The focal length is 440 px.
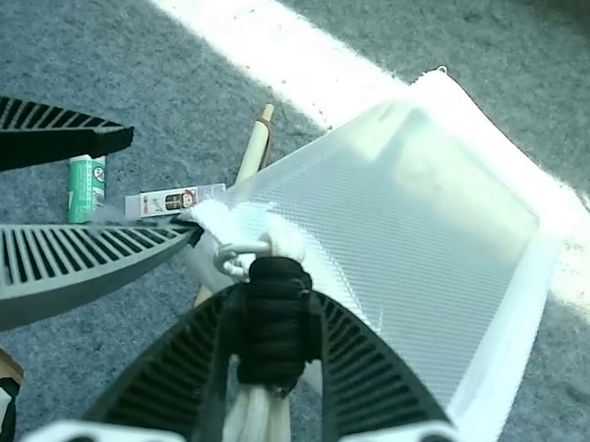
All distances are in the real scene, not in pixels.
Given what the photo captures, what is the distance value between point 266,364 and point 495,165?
235 millimetres

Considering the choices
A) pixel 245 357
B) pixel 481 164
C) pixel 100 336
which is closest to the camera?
pixel 245 357

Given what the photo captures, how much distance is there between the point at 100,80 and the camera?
0.31m

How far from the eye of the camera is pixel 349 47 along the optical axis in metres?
0.32

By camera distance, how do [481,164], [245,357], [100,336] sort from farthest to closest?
1. [481,164]
2. [100,336]
3. [245,357]

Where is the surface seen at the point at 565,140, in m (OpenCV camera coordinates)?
(0.184, -0.054, 0.299)

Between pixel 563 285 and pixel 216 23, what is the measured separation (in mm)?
294

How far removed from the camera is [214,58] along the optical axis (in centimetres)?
31.7

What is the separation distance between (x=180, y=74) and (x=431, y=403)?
287mm

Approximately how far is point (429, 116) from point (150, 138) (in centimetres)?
18.7

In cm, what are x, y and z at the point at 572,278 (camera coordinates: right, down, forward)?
(16.8, 3.5, 26.8)

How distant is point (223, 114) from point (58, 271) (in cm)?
20.3

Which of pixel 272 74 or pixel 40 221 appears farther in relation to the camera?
pixel 272 74

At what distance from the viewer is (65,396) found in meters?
0.24

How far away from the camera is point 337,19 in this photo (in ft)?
1.09

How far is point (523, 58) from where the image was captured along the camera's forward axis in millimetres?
322

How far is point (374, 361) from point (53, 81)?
30.9 centimetres

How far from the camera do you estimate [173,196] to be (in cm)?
26.4

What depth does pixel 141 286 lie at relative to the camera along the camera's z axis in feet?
0.86

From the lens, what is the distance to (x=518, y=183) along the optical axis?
0.29 metres

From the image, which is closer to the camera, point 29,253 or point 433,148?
point 29,253

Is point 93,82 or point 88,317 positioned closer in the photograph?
point 88,317

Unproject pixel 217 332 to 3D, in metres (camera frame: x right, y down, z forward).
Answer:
(-0.018, 0.026, 0.105)
